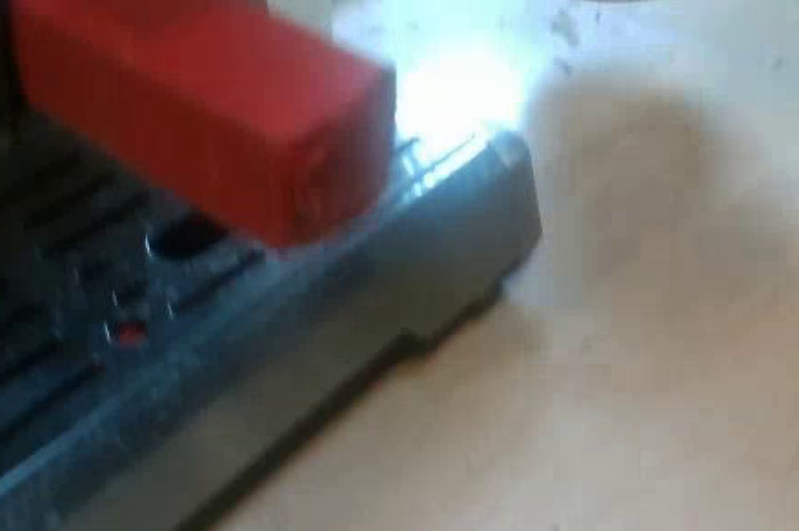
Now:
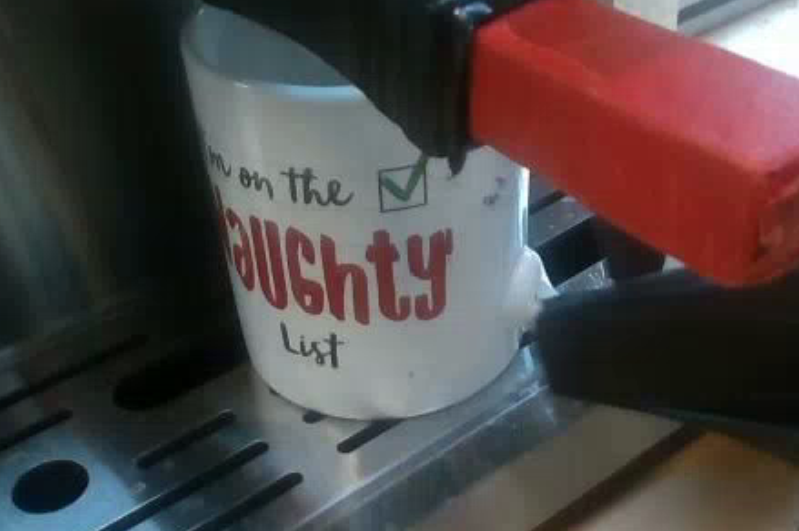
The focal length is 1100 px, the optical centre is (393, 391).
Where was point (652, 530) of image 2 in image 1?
[335, 483]
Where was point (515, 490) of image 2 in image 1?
[188, 460]
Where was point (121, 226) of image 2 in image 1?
out of view
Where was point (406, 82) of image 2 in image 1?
out of view
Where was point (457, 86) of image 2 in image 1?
out of view
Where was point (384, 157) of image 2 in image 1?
out of view
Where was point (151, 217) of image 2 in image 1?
out of view
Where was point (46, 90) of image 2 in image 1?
out of view
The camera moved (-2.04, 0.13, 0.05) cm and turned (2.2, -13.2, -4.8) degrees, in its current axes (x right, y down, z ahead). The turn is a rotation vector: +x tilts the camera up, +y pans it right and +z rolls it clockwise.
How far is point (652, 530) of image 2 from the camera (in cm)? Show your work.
Same point in image 1: (335, 483)
Lens distortion: small
With the camera's turn undone = (335, 483) rotated by (-2.2, 13.2, 4.8) degrees = (581, 533)
Disparity in x = 581 - 652 = -71 px
Pixels from centre = 581 - 393 = 188 px
Depth = (focal length * move right - pixels from centre * move ahead) / disparity = (1100 * (-2.04) - 188 * 0.05) / (-71) = (-2244 - 9.4) / (-71) = -2253.4 / (-71) = 31.7 cm
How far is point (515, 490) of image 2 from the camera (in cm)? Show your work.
Same point in image 1: (188, 460)
Lens distortion: small
With the camera's turn undone = (188, 460) rotated by (-2.2, 13.2, 4.8) degrees = (437, 495)
Disparity in x = 437 - 515 = -78 px
Pixels from centre = 437 - 393 = 44 px
Depth = (focal length * move right - pixels from centre * move ahead) / disparity = (1100 * (-2.04) - 44 * 0.05) / (-78) = (-2244 - 2.2) / (-78) = -2246.2 / (-78) = 28.8 cm
